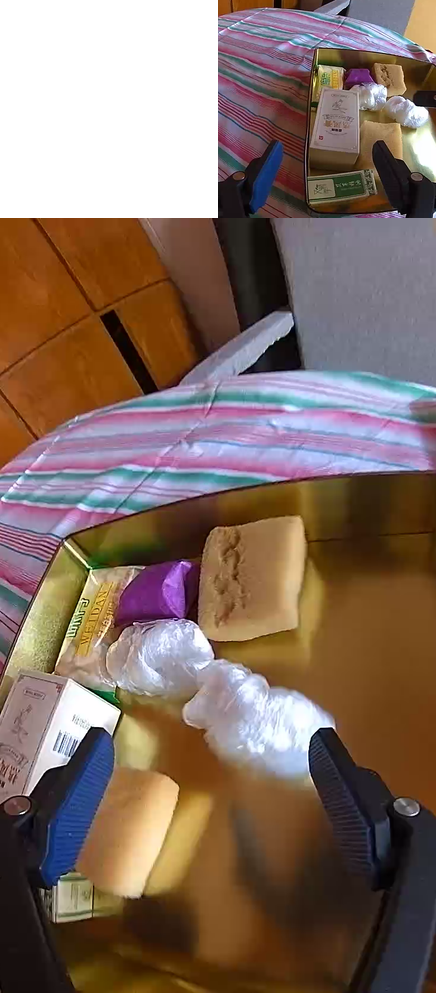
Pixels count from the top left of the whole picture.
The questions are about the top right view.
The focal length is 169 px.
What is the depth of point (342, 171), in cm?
19.0
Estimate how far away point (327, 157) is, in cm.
17.2
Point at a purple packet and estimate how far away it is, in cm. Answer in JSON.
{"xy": [358, 77], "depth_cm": 28.5}
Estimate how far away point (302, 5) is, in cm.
128.6
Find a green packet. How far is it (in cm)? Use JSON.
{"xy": [342, 187], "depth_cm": 15.3}
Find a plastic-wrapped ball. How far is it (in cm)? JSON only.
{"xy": [370, 95], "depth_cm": 25.8}
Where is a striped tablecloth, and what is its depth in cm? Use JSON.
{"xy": [232, 70], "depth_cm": 31.0}
